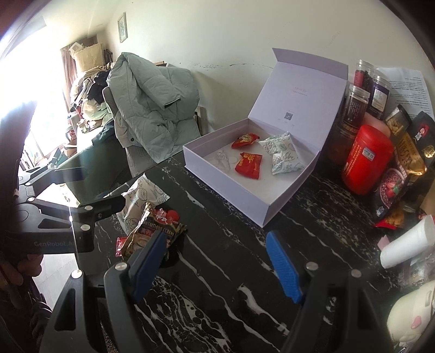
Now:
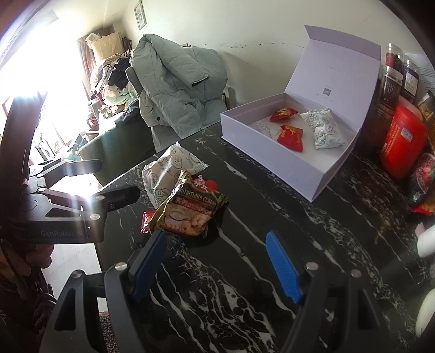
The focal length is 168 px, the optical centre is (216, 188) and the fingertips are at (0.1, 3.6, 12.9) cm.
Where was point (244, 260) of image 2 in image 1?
[200, 279]
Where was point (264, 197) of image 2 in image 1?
[218, 225]
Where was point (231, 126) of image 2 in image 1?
[192, 158]
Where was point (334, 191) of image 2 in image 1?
[287, 215]
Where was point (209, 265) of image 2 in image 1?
[171, 283]
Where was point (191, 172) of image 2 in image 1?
[155, 203]
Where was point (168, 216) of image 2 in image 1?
[136, 244]
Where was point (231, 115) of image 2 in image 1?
[194, 146]
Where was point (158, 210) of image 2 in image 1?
[128, 238]
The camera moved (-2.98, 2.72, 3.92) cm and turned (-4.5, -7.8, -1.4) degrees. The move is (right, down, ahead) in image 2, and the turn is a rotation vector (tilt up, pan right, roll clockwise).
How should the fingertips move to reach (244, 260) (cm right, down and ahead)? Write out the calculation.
In image 1: (200, 279)
Lens distortion: too large to triangulate
Estimated depth ≈ 18.6 cm
Right of the camera ≈ 3.5 cm
Down from the camera ≈ 8.7 cm
Offset = (right, down, depth) − fingertips = (3.5, 8.7, 18.6) − (0.1, 3.6, 12.9) = (3.4, 5.1, 5.7) cm
Would the fingertips close on that exact spot? no
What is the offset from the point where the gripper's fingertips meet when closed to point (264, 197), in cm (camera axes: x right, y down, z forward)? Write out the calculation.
In image 1: (218, 225)
Lens distortion: too large to triangulate
Estimated depth ≈ 23.9 cm
Right of the camera ≈ 7.2 cm
Down from the camera ≈ 1.4 cm
Offset = (right, down, depth) − fingertips = (7.2, 1.4, 23.9) − (0.1, 3.6, 12.9) = (7.1, -2.2, 11.0) cm
Would the fingertips close on that exact spot? no
